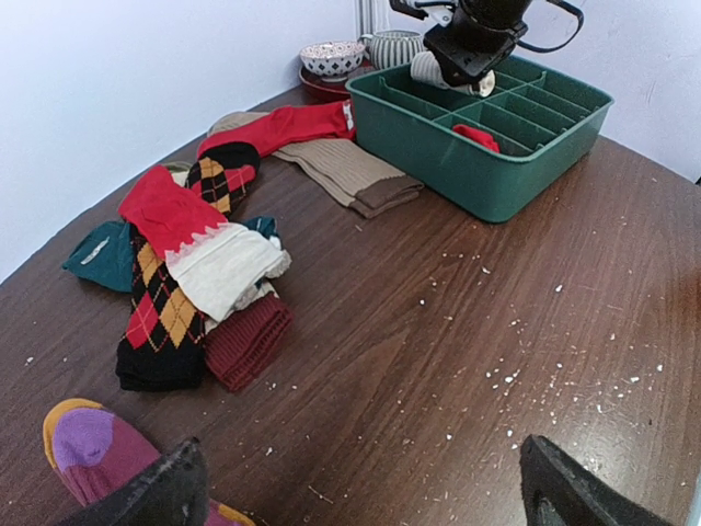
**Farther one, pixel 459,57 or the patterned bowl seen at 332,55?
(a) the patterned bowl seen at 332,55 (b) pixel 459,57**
(a) the patterned bowl seen at 332,55

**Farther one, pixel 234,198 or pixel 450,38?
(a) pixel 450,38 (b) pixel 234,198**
(b) pixel 234,198

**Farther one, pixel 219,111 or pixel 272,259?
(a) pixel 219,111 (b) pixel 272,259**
(a) pixel 219,111

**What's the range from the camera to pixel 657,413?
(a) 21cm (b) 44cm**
(a) 21cm

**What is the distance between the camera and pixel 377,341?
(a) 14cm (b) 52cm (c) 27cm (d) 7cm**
(c) 27cm

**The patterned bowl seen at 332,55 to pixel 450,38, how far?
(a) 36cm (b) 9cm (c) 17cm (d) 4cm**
(a) 36cm

